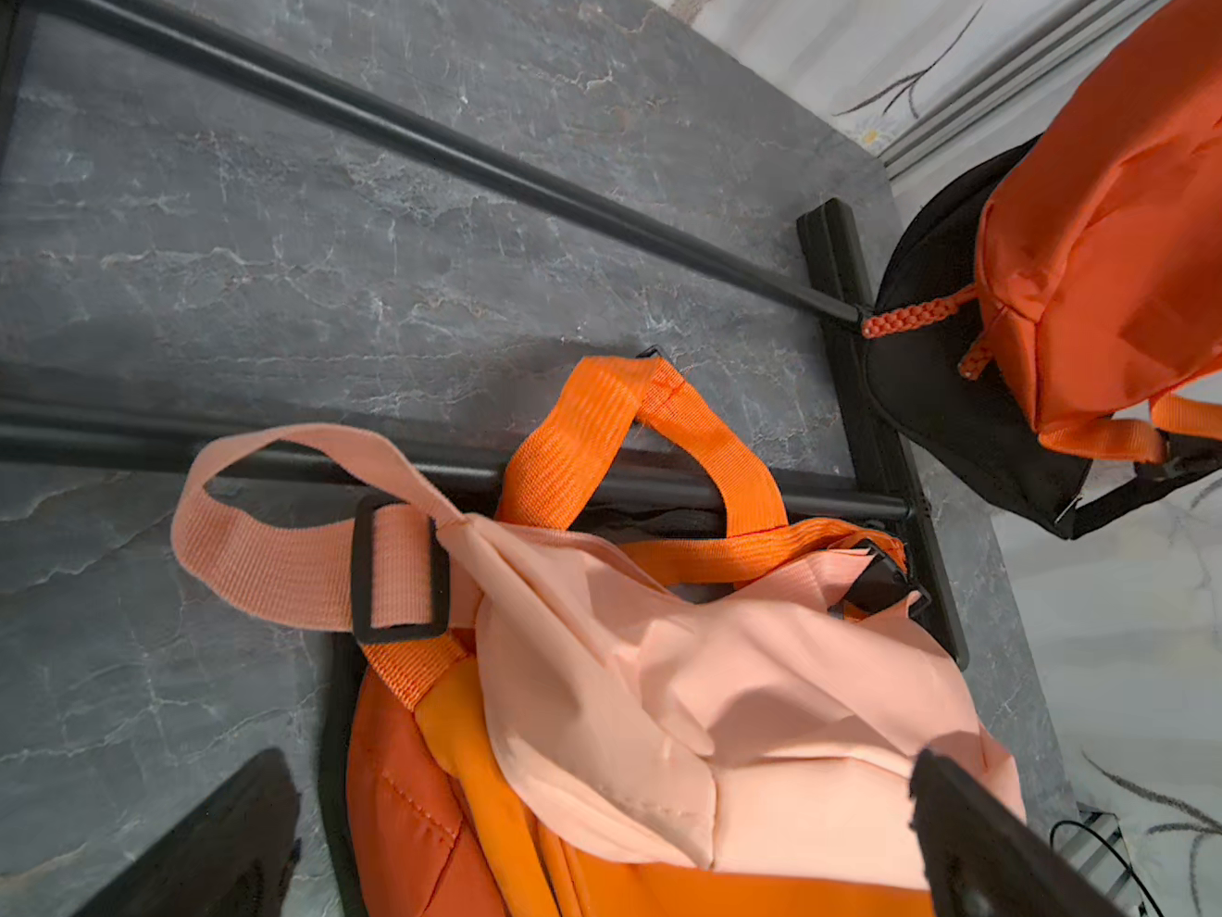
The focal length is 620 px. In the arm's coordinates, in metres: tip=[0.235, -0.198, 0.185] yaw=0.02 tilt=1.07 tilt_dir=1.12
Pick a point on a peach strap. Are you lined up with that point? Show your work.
Peach strap: pixel (279, 553)
Going straight down, the gripper lands at: (294, 758)
Error right in the image ≈ -0.025 m
Error up in the image ≈ 0.056 m
Image right, in the arm's axes = (cos(yaw), sin(yaw)) = (cos(0.02), sin(0.02)) = (1.000, 0.020)
Image up, in the arm's axes = (-sin(yaw), cos(yaw)) = (-0.020, 1.000)
Move = error right · image right + error up · image up = -0.025 · (1.000, 0.020) + 0.056 · (-0.020, 1.000) = (-0.026, 0.056) m
New position = tip + move = (0.235, -0.198) + (-0.026, 0.056) = (0.209, -0.142) m
Distance to move = √((-0.026)² + 0.056²) = 0.062 m
Lined up (within 0.02 m)? 0.062 ≥ 0.02, so no
